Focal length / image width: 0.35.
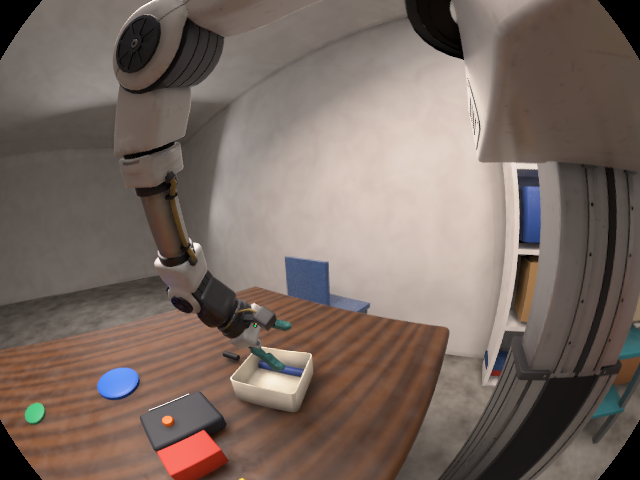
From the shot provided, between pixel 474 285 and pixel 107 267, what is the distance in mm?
6025

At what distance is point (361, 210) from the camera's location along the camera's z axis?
5.850 feet

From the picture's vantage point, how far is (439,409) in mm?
897

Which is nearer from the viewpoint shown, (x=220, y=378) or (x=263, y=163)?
(x=220, y=378)

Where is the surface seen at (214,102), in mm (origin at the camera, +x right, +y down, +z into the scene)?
(-1635, -2132, 2697)

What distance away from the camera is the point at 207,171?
3.36 metres

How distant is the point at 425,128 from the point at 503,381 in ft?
5.36

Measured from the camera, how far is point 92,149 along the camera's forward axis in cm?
264.9

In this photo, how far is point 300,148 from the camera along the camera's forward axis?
2.09m

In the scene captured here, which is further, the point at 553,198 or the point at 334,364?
the point at 334,364

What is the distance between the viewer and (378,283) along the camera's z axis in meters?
1.76

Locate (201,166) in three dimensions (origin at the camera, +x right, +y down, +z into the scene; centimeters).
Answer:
(-217.4, -134.8, 350.6)

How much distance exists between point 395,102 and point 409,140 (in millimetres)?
358

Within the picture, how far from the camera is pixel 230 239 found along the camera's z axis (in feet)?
9.97

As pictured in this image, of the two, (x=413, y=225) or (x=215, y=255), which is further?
(x=215, y=255)

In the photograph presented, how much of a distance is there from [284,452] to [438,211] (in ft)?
5.19

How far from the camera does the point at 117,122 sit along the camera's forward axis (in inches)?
4.84

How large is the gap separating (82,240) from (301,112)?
16.381 feet

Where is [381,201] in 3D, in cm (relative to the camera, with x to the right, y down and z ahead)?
(48.2, -30.1, 167.0)

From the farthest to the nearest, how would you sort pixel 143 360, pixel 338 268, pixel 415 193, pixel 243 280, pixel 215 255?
pixel 215 255 → pixel 243 280 → pixel 338 268 → pixel 415 193 → pixel 143 360

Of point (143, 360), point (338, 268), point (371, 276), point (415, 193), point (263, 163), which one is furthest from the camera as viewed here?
point (263, 163)

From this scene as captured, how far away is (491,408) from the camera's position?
238 millimetres

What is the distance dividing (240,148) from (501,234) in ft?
9.98
